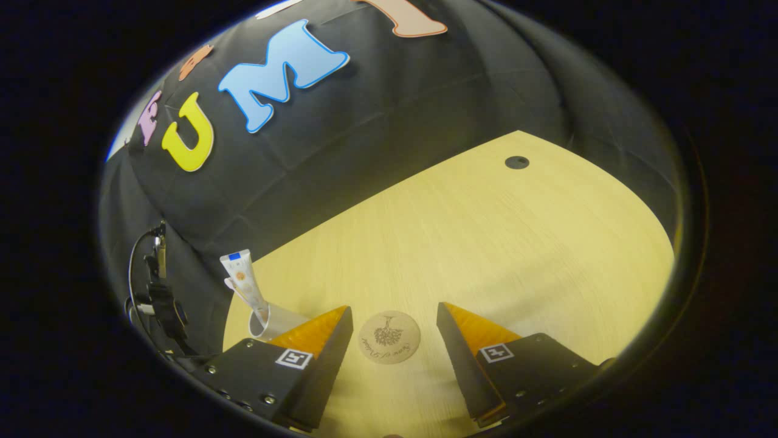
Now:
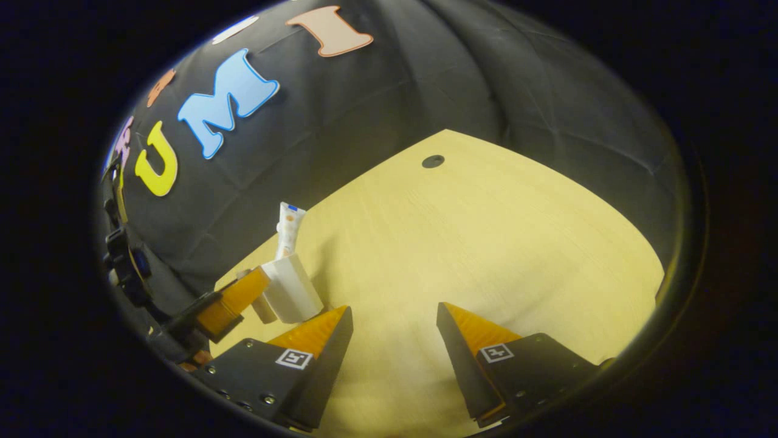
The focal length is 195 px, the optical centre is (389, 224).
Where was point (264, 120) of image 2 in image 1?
[326, 93]
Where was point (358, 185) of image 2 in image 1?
[429, 178]
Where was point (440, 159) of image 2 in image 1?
[521, 160]
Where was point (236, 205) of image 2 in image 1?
[280, 186]
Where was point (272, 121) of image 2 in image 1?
[337, 96]
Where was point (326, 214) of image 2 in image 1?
[392, 205]
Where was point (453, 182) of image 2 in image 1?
[540, 186]
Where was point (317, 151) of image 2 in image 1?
[387, 135]
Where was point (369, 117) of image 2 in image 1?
[446, 105]
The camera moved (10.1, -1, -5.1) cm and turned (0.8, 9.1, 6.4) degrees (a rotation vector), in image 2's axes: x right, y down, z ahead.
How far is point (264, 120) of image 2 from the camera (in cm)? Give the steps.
In image 1: (326, 93)
Lens distortion: too large to triangulate
Depth by eye ≈ 38.4 cm
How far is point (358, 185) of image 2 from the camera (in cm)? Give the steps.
In image 1: (429, 178)
Lens distortion: too large to triangulate
Depth by eye ≈ 54.7 cm
